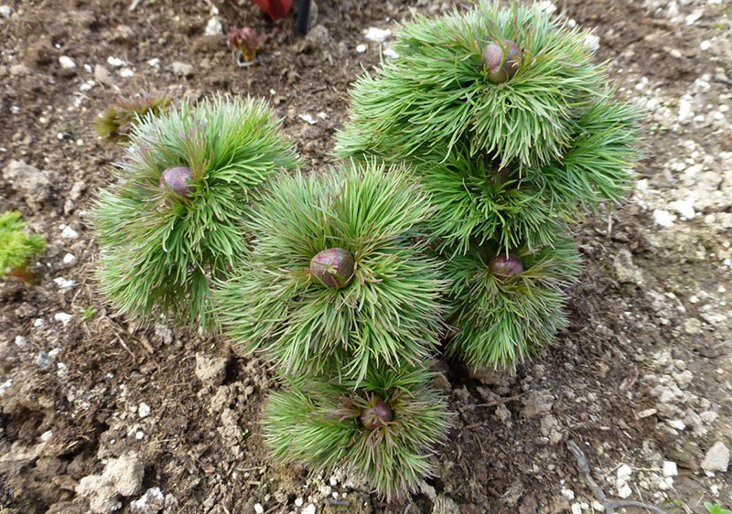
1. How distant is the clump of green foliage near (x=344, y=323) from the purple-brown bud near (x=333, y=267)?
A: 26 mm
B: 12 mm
A
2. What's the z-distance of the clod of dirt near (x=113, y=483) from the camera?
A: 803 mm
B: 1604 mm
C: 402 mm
C
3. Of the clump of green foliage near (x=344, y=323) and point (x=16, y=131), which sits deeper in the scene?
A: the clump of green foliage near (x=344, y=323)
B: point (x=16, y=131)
B
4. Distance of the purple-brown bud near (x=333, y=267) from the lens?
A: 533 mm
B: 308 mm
B
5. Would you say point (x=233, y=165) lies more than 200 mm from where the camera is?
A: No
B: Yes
B
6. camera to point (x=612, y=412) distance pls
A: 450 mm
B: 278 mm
A
